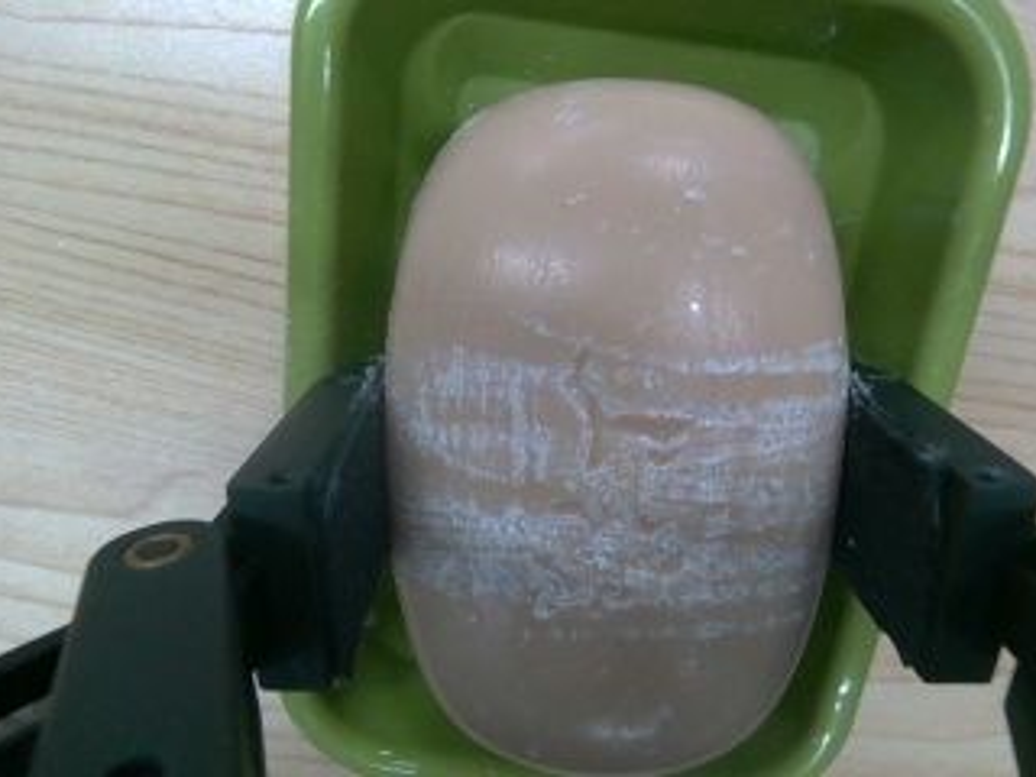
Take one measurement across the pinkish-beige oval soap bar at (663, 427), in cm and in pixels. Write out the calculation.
Real size ≈ 5.0 cm
Edge pixels: (390, 427), (840, 427)
Size in the image = 840 − 390 = 450 px
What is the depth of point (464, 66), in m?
0.105
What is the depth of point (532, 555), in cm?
7.4
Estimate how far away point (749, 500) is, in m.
0.074
